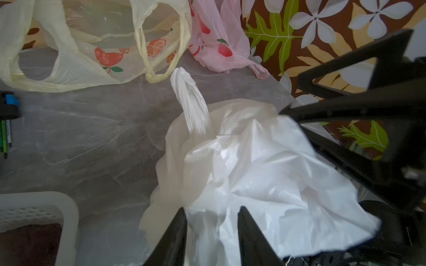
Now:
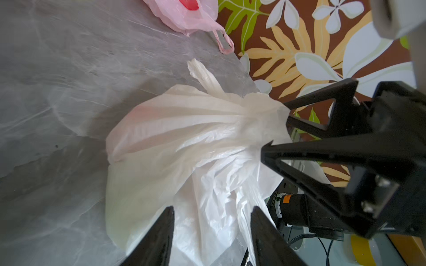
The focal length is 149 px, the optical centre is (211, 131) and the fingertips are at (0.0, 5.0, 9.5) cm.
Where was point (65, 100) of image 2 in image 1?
[153, 130]
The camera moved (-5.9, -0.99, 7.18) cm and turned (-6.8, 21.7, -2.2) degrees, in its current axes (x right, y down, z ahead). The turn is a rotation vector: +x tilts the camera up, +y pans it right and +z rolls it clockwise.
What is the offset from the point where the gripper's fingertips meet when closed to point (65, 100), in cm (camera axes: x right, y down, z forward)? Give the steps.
In image 1: (153, 130)
Lens distortion: small
Corrected for the turn = (153, 130) rotated by (6.8, -21.7, 2.2) degrees = (72, 105)
Parallax in x = 72 - 65 = 7 px, too small to triangulate
Depth by eye ≈ 20.3 cm
Right of the camera ≈ -20.0 cm
Down from the camera ≈ -3.9 cm
Offset = (right, down, depth) - fingertips = (-20.0, -3.9, 20.3) - (0.0, 5.0, 9.5) = (-20.0, -8.9, 10.8) cm
Between the fingers? no
